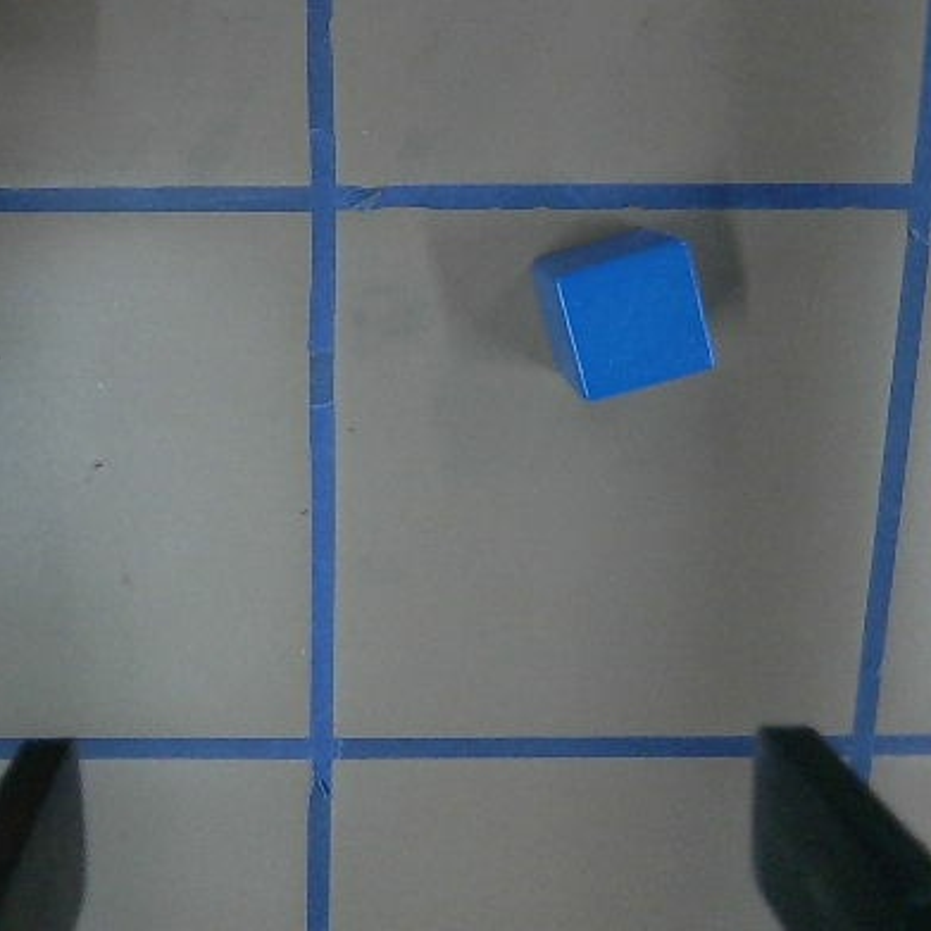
Measured across, the blue block @ (622, 305) comes to 5.4 centimeters.
The distance between the camera and the blue block @ (622, 305) comes out to 39.5 centimeters.
